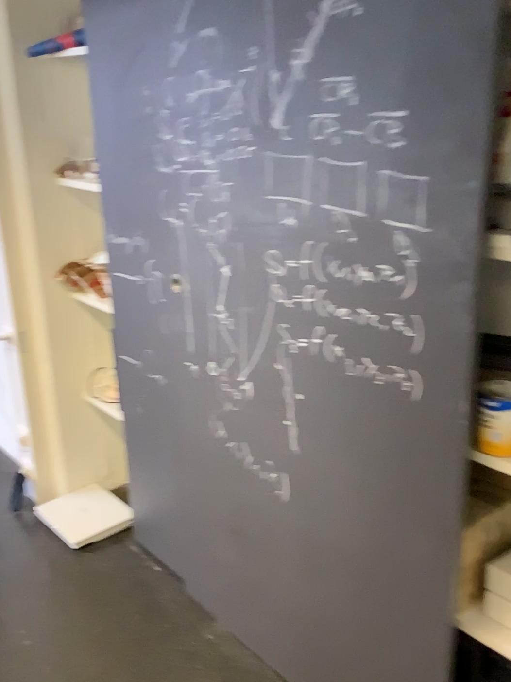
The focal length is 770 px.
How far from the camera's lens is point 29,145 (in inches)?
104

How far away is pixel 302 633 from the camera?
78.1 inches

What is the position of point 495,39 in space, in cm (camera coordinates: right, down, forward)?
(37, -47, 124)

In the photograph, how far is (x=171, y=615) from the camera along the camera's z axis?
2373mm

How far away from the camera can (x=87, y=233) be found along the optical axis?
111 inches

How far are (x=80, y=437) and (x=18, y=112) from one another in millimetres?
1222

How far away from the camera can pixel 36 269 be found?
9.08 feet

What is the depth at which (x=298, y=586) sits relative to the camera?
6.40 feet

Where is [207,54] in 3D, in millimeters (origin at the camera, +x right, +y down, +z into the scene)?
(-108, -648, 1783)

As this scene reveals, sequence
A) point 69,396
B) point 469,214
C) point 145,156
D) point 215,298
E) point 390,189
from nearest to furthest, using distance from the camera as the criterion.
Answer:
1. point 469,214
2. point 390,189
3. point 215,298
4. point 145,156
5. point 69,396

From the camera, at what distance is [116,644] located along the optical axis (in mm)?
2243

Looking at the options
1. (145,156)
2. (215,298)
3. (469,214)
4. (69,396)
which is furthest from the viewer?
(69,396)

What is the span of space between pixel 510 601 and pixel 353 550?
0.35 meters

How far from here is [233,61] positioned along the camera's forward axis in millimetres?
1713

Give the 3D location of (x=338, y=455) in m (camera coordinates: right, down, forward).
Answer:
(0.19, 0.25, 1.71)

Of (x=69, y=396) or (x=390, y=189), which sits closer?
(x=390, y=189)

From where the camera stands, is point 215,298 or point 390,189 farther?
point 215,298

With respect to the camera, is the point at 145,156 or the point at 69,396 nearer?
the point at 145,156

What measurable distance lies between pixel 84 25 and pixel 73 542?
171cm

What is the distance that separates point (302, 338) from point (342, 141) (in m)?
0.44

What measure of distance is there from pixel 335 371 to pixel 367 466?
0.21 m

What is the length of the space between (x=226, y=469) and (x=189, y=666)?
58 centimetres

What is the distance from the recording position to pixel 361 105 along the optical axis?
1448mm
